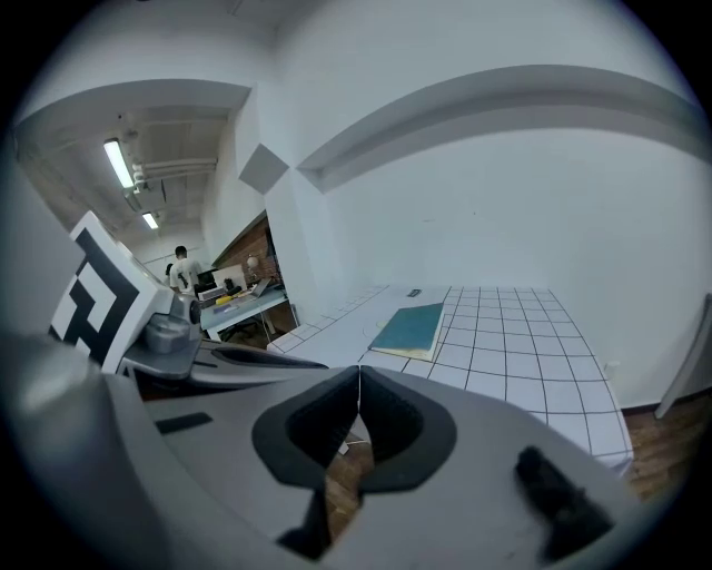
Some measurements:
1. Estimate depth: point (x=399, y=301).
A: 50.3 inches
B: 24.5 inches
B
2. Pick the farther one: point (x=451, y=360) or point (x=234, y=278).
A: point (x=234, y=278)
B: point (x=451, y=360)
A
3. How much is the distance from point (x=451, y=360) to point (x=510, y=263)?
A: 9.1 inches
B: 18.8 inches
B
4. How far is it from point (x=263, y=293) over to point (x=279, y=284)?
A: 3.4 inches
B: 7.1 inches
B
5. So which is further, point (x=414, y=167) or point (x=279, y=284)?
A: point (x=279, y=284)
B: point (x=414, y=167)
A
